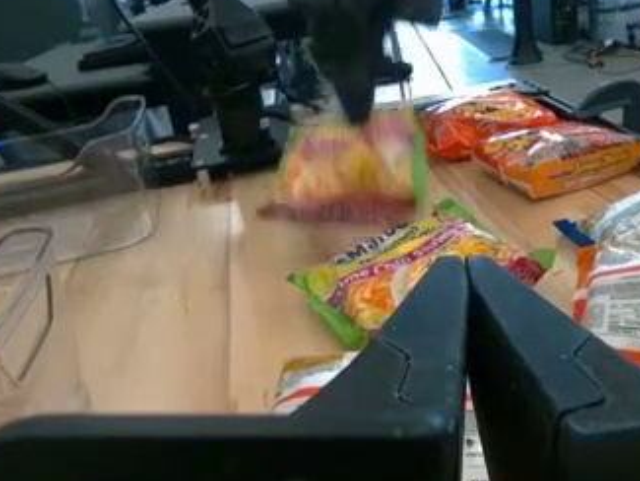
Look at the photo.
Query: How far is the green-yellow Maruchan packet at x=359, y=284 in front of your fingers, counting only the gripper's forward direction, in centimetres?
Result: approximately 26.2 cm
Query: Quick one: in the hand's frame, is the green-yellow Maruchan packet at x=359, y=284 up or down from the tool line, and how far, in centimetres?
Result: 15.7 cm down
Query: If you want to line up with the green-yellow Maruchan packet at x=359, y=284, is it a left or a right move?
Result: left
